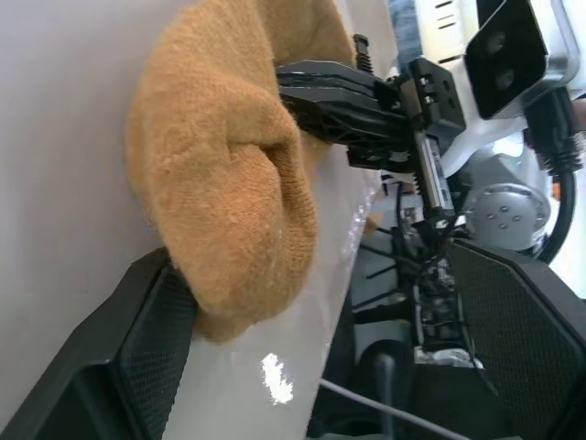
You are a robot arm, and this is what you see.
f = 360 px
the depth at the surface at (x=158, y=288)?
approximately 2.6 inches
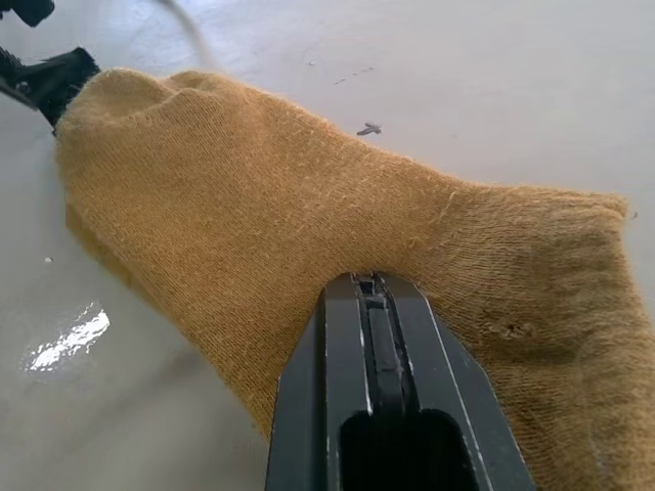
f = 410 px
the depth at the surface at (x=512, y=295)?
approximately 3.3 inches
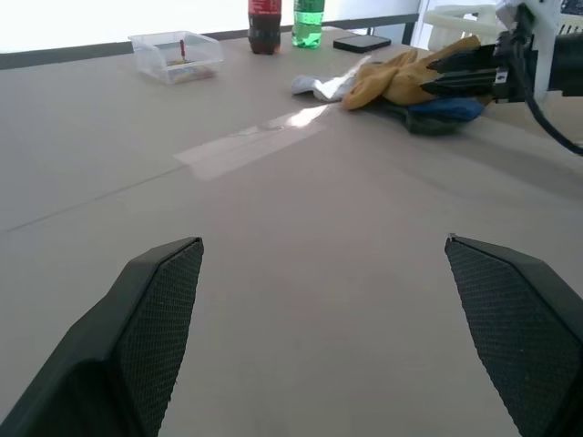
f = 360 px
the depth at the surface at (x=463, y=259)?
approximately 3.8 inches
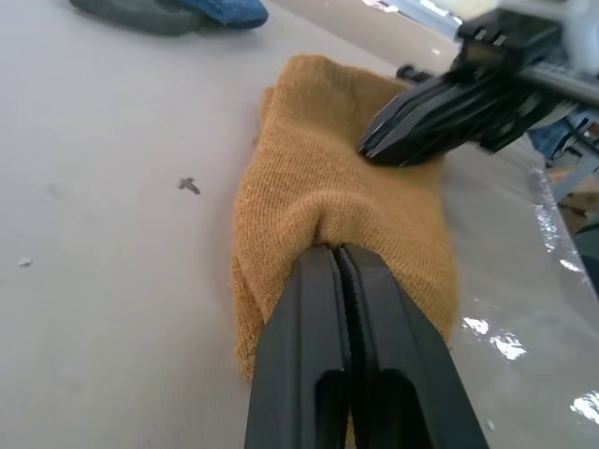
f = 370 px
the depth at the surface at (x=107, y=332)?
approximately 3.4 inches
